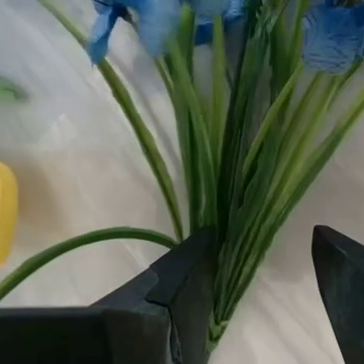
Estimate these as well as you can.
Operator: Give the depth of the surface at x=149, y=230 relative to the camera. Measure in metres.
Robot: About 0.132 m from the camera.
Operator: the surface at x=115, y=116 vs the surface at x=300, y=80, which is further away
Robot: The surface at x=115, y=116, by depth.
Operator: Can you measure the surface at x=149, y=230 to the surface at x=255, y=292? Measure in metres.
Robot: My estimate is 0.048 m.
Operator: Distance of the surface at x=300, y=133 from the lens? Measure in metres.
Robot: Its depth is about 0.109 m.
